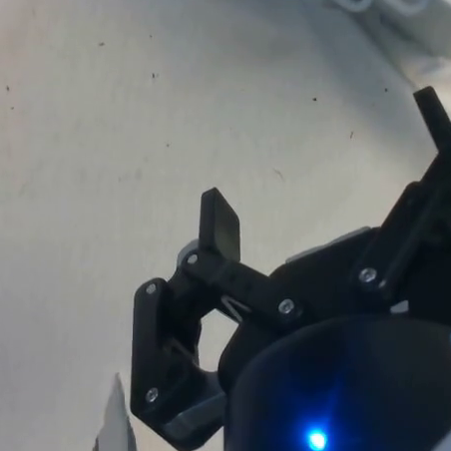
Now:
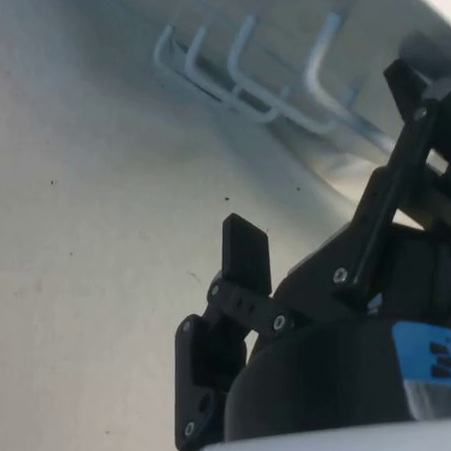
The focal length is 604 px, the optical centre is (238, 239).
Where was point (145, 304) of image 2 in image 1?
[232, 198]
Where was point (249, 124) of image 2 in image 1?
[342, 22]
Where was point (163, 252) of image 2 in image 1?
[250, 149]
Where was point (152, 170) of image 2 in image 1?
[244, 67]
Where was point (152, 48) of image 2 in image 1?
out of view
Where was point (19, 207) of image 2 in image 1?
[123, 97]
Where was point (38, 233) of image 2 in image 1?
[138, 124]
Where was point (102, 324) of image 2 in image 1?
[192, 214]
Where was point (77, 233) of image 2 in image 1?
[173, 126]
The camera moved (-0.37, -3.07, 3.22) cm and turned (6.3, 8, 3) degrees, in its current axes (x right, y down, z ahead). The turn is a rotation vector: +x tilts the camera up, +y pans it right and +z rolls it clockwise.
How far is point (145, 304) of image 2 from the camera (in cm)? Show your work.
Match in image 1: (232, 198)
Lens distortion: small
With the camera's turn undone = (232, 198) rotated by (-6.3, -8, -3) degrees = (147, 267)
Parallax in y = 267 − 304 = -37 px
Pixels from centre = 267 − 239 = 28 px
Depth = (focal length × move down − pixels from centre × move ahead) ÷ parallax = (604 × (-3.07) − 28 × 3.22) ÷ (-37) = (-1854.28 − 90.16) ÷ (-37) = -1944.44 ÷ (-37) = 52.6 cm
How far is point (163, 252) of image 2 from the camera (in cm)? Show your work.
Match in image 1: (250, 149)
Lens distortion: small
With the camera's turn undone = (250, 149) rotated by (-6.3, -8, -3) degrees = (163, 217)
Parallax in y = 217 − 252 = -35 px
Pixels from centre = 217 − 239 = -22 px
Depth = (focal length × move down − pixels from centre × move ahead) ÷ parallax = (604 × (-3.07) − (-22) × 3.22) ÷ (-35) = (-1854.28 − (-70.84)) ÷ (-35) = -1783.44 ÷ (-35) = 51.0 cm
